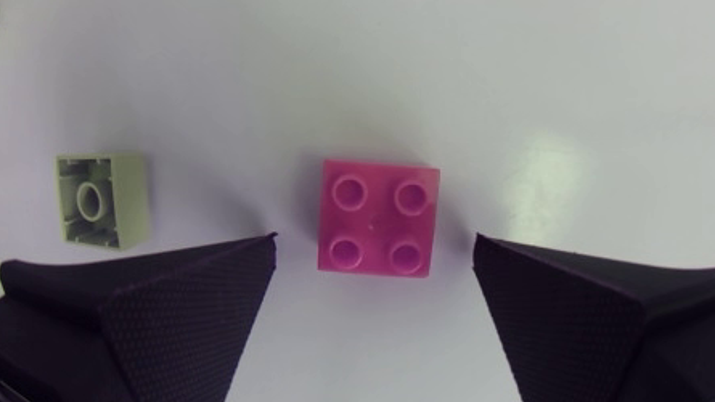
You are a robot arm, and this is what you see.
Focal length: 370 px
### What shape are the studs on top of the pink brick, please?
Round, with hollow centres

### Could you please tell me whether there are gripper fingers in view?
Yes, there are gripper fingers in view.

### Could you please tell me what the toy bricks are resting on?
The toy bricks are resting on a white surface.

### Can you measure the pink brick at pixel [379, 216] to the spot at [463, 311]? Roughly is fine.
2 in

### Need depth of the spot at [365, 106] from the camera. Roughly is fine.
4 in

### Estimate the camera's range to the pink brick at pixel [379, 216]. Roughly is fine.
4 in

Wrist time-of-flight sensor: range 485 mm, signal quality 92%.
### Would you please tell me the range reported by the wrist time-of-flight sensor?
The wrist time-of-flight sensor reports a range of 485 mm.

